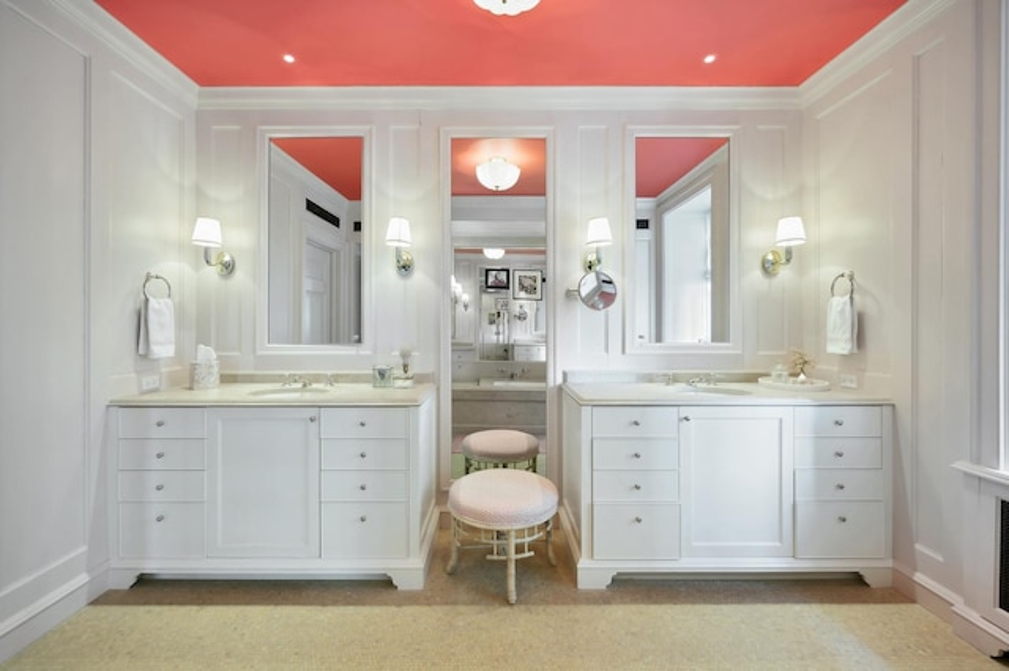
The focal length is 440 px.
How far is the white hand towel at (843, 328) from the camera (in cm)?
229.1
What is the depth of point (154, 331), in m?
2.279
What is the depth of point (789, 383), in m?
2.355
